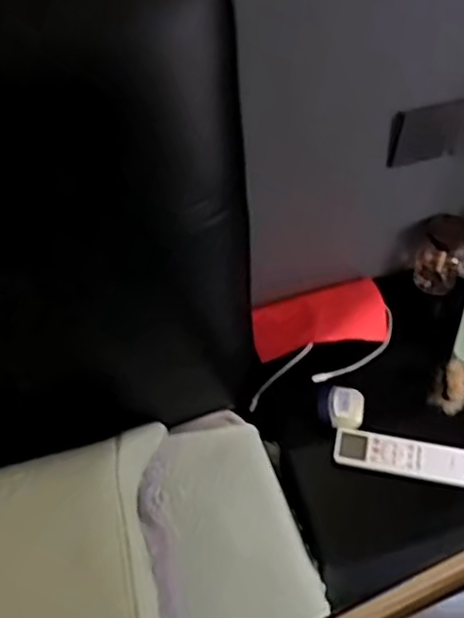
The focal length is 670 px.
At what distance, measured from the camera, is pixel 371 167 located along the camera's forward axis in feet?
3.174

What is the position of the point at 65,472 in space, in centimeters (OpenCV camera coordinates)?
(-19.3, 18.9, 78.2)

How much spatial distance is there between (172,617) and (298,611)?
5.82 inches

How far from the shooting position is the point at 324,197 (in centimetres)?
99.9

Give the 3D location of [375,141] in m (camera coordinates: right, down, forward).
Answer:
(0.204, -0.237, 0.945)

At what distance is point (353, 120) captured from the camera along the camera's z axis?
91.7 centimetres

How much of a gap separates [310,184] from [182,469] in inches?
17.62

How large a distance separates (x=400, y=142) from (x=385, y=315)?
0.913 feet

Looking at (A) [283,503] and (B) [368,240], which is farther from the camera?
(B) [368,240]

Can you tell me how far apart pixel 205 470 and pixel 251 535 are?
98 mm

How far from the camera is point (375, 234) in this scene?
1025 mm

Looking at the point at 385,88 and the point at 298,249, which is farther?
the point at 298,249

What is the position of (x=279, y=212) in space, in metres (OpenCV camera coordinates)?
(0.072, -0.147, 1.014)

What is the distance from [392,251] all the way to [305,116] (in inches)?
10.15

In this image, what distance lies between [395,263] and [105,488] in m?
0.565

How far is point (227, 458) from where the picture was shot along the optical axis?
87.3 cm

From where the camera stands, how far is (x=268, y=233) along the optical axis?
1.038 meters

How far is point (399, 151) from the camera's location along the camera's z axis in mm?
845

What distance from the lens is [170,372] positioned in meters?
0.839

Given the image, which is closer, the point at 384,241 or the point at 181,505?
the point at 181,505

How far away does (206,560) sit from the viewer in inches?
31.04

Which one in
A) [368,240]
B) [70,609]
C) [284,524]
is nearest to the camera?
[70,609]

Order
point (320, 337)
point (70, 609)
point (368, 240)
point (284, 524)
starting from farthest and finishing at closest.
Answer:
point (368, 240) → point (320, 337) → point (284, 524) → point (70, 609)
